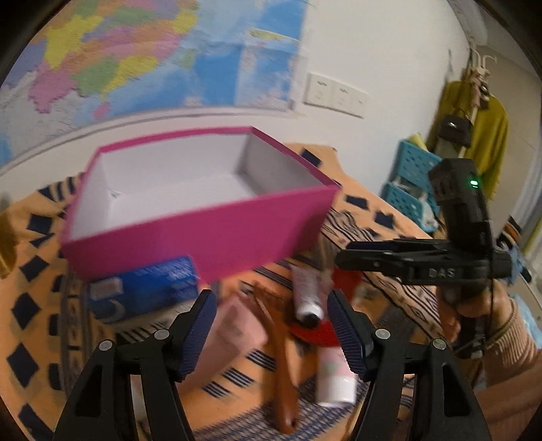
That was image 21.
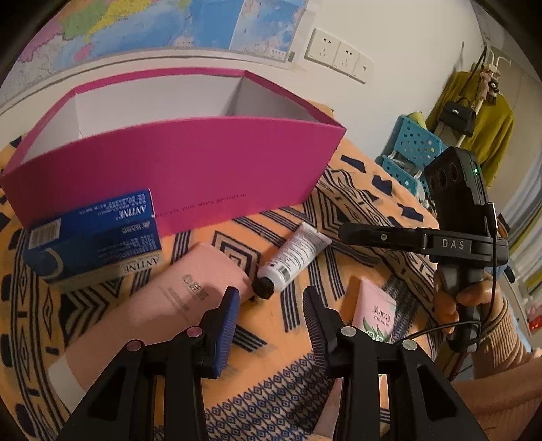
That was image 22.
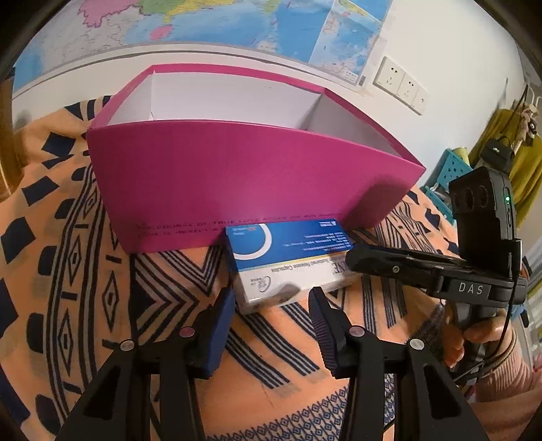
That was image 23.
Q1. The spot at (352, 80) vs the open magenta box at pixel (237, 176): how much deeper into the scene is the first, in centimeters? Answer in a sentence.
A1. From the viewpoint, the spot at (352, 80) is farther than the open magenta box at pixel (237, 176) by approximately 21.8 cm.

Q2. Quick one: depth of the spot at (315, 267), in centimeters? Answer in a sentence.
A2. The z-distance from the camera to the spot at (315, 267) is 15.1 cm.

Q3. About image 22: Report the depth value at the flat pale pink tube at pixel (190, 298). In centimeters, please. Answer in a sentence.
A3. The flat pale pink tube at pixel (190, 298) sits 12.5 cm from the camera.

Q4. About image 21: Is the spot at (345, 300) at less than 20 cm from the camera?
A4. Yes

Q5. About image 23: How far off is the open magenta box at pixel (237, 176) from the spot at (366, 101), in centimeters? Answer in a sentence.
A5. Measured in 3D, the distance from the spot at (366, 101) to the open magenta box at pixel (237, 176) is 47.3 cm.

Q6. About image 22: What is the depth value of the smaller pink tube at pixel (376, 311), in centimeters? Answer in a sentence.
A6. The smaller pink tube at pixel (376, 311) is at a depth of 15.5 cm.

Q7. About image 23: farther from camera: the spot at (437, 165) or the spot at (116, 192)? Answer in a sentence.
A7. Looking at the spot at (437, 165) and the spot at (116, 192), the one further back is the spot at (437, 165).

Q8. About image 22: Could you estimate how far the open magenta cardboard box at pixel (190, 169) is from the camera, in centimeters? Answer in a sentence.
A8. The depth of the open magenta cardboard box at pixel (190, 169) is 12.9 cm.

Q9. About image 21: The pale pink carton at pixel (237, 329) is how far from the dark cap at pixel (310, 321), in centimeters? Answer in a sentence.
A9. The Euclidean distance from the dark cap at pixel (310, 321) to the pale pink carton at pixel (237, 329) measures 6.7 cm.

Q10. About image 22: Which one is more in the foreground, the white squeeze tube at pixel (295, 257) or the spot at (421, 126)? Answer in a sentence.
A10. Of the white squeeze tube at pixel (295, 257) and the spot at (421, 126), the shallower in depth is the white squeeze tube at pixel (295, 257).

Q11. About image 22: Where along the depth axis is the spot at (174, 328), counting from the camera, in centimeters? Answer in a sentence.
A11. Measured from the camera, the spot at (174, 328) is 10.8 cm away.

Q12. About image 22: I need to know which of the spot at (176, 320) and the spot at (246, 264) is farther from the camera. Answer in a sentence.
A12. As for the spot at (176, 320) and the spot at (246, 264), the farther away is the spot at (246, 264).

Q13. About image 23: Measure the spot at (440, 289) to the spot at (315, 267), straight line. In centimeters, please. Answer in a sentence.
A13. The real-world distance between the spot at (440, 289) and the spot at (315, 267) is approximately 9.2 cm.

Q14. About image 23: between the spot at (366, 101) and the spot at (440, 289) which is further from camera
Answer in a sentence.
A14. Between the spot at (366, 101) and the spot at (440, 289), the one lying at greater depth is the spot at (366, 101).

